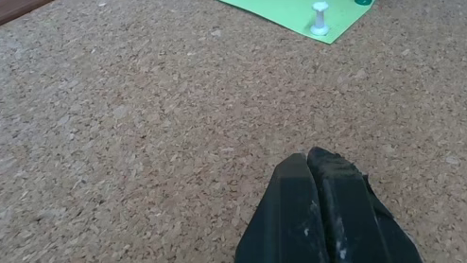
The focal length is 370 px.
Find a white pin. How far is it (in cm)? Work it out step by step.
Position in the image: (319, 28)
Edges: (319, 2), (319, 35)
Span in pixels = 35 − 2 = 33 px
Real span ≈ 1.3 cm
Depth = focal length × real span / span in pixels = 370 × 1.3 / 33 = 14.6 cm
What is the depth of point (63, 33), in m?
0.150
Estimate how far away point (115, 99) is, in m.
0.125
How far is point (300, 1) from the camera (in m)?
0.172
